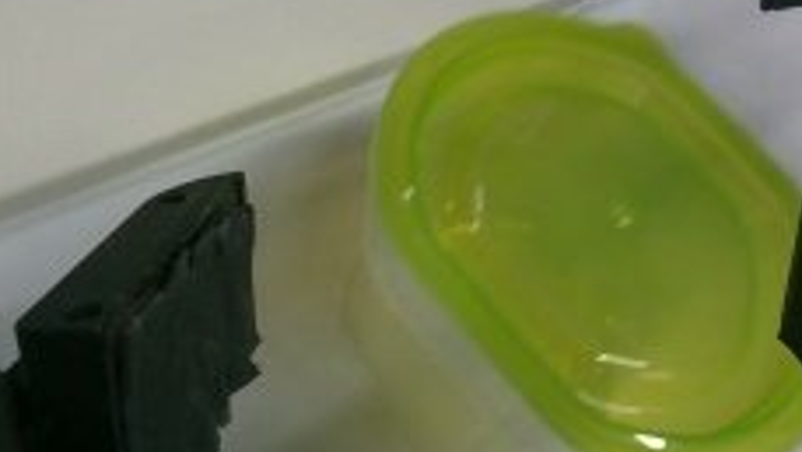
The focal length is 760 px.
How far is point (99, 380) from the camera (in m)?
0.066
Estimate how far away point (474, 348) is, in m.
0.119
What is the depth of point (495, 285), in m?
0.133
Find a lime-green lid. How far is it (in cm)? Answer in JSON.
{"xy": [590, 208], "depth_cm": 15.4}
